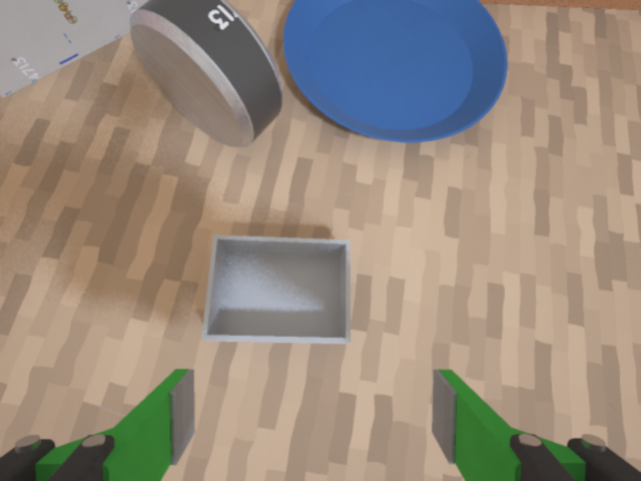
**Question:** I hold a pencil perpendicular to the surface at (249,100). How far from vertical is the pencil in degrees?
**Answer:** 68°

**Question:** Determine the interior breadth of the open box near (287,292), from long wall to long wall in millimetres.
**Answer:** 50 mm

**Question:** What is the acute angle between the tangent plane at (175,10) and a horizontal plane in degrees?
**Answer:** 4°

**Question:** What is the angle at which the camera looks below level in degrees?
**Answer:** 72°

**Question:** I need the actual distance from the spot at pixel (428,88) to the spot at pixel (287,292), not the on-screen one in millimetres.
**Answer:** 180 mm

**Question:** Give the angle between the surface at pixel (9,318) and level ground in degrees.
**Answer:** 0°

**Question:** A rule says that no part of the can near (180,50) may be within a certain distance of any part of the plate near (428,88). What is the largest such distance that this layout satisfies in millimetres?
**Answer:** 24 mm

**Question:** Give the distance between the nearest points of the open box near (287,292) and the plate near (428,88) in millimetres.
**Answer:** 75 mm

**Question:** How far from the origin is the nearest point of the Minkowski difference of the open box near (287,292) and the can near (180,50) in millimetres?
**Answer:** 56 mm

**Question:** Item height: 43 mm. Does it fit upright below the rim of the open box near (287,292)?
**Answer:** no

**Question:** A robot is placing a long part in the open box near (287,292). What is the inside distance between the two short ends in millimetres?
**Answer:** 70 mm

